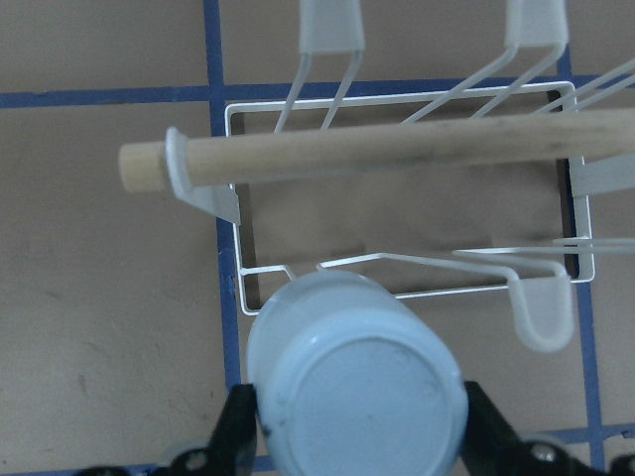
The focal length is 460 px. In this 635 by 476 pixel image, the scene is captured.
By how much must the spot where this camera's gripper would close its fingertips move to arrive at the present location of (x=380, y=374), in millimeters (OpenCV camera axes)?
(7, -16, -20)

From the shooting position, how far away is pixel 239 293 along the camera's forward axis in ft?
0.936

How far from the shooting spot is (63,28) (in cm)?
29.2

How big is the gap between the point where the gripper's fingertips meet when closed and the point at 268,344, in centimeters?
3.6

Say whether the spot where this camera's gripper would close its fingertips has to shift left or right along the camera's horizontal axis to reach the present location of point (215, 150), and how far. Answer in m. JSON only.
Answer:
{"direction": "left", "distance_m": 0.040}

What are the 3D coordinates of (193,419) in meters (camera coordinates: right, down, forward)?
(-0.079, 0.115, 0.292)

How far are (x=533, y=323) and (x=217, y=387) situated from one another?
20.9cm

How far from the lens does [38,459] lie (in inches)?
11.25

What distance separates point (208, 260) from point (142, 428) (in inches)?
4.48

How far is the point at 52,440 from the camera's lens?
28.6 cm

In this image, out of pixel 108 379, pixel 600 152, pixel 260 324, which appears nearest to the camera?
pixel 600 152

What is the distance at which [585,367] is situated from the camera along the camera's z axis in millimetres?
307

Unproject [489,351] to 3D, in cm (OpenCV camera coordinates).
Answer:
(11.2, 7.5, 30.4)

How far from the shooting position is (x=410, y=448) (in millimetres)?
141

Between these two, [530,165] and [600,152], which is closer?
[600,152]

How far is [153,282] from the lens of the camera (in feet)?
0.958

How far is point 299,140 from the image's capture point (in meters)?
0.126

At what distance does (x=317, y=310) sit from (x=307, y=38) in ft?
0.284

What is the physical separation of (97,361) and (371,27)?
0.910ft

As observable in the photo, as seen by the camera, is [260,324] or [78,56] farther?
[78,56]

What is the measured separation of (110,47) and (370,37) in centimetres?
16.7

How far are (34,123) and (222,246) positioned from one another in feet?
0.464

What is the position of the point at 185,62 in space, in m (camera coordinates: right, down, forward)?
(-0.086, -0.112, 0.296)

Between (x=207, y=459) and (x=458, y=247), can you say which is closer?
(x=207, y=459)

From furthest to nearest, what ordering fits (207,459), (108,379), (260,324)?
(108,379)
(260,324)
(207,459)

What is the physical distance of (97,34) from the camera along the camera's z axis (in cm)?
29.3

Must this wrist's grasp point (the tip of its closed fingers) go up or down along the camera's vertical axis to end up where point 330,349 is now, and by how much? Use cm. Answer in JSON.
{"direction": "up", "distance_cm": 2.4}
